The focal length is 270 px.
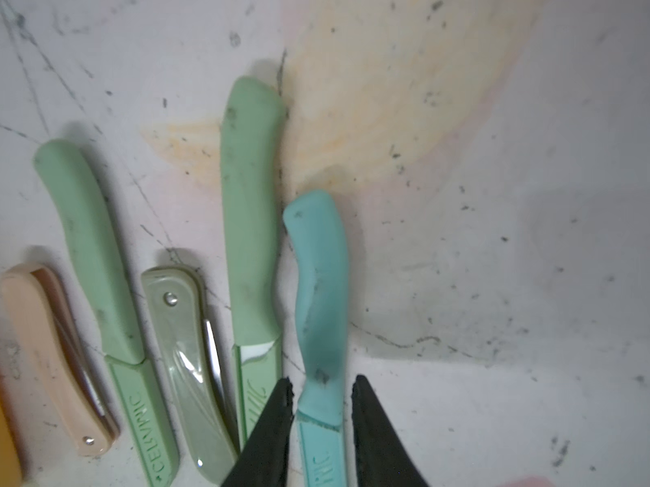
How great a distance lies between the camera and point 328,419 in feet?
0.359

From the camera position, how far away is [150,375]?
12.5cm

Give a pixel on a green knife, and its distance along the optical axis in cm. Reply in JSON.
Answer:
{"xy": [253, 219], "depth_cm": 8.9}

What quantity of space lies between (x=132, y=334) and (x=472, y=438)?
146mm

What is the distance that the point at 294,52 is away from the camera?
82 mm

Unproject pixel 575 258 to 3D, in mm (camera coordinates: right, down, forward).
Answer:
(78, 4, 87)

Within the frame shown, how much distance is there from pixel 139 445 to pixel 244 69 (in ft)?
0.559

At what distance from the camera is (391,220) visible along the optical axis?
3.61 inches

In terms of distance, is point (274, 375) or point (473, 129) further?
point (274, 375)

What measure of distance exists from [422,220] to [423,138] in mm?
24

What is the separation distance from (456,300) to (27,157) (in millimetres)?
174

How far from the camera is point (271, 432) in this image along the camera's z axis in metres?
0.070

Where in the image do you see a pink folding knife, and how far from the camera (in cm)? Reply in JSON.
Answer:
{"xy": [50, 354], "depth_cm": 12.1}

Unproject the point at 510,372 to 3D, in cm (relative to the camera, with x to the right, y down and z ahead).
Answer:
(6.7, 4.3, 10.1)

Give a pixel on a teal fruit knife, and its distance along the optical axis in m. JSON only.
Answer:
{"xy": [320, 274], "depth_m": 0.088}

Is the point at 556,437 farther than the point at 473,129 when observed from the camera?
Yes

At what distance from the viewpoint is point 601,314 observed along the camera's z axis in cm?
9.0

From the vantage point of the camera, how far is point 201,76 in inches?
3.46

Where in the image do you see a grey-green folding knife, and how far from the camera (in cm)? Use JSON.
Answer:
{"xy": [185, 358], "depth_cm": 11.0}

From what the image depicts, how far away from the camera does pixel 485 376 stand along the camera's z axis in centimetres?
10.3

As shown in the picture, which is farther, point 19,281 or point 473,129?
point 19,281
